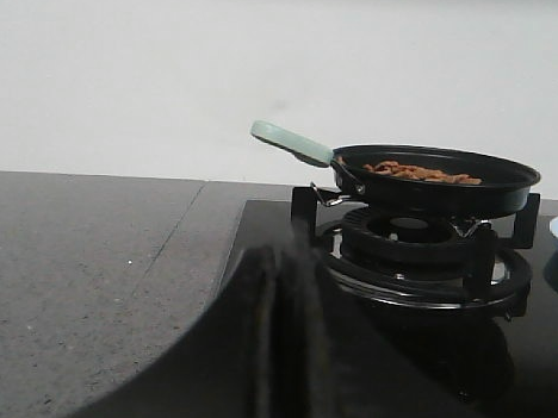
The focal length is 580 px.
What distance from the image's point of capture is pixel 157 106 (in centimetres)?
73.4

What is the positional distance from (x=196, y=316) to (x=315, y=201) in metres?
0.129

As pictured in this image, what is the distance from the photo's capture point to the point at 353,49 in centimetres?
70.5

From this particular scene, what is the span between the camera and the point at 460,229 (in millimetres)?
408

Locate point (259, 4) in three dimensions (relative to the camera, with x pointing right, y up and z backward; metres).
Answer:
(-0.024, 0.248, -0.690)

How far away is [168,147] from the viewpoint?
750mm

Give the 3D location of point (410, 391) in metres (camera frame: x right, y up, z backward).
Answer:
(0.016, -0.021, -0.071)

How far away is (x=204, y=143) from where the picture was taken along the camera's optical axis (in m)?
0.748

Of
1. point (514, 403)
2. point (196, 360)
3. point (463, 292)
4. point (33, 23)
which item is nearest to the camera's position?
point (196, 360)

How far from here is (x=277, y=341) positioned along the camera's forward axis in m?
0.103

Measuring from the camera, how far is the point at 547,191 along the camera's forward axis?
75.3 cm

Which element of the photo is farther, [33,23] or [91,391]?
[33,23]

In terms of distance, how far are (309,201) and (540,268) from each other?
20.7cm

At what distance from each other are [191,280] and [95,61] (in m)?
0.388

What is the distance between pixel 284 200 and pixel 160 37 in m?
0.253

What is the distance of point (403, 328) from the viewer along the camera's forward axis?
38.3 cm

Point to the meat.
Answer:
[422, 173]

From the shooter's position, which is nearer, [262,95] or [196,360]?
[196,360]
